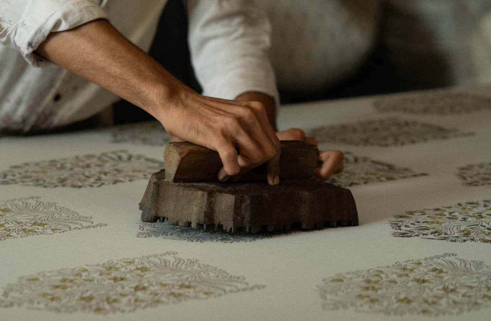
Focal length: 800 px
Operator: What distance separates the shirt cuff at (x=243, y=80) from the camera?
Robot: 49.4 in
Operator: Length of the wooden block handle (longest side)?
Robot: 6.3 in
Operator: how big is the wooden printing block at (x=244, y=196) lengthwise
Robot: 8.5 in
